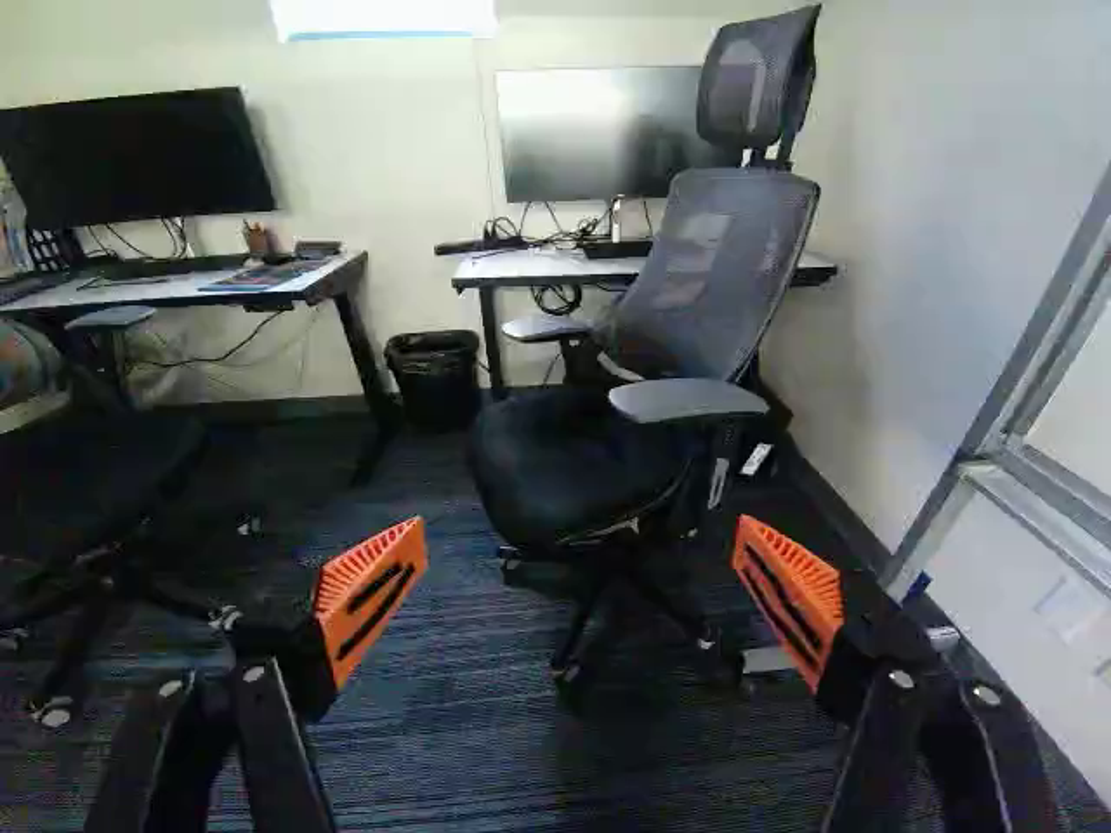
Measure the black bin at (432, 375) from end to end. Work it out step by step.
Actual size ~ 43.3 cm
Edge pixels: (431, 332), (434, 430)
Size in pixels = sqrt((434 - 431)**2 + (430 - 332)**2) = 98 px
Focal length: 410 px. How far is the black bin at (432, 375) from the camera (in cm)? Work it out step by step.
Distance = focal length * actual size / size in pixels = 410 * 43.3 / 98 = 181.2 cm
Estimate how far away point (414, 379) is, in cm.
174.4
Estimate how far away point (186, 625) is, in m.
1.117
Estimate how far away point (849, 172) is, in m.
1.258
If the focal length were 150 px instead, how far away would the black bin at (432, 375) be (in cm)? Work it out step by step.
Distance = focal length * actual size / size in pixels = 150 * 43.3 / 98 = 66.3 cm
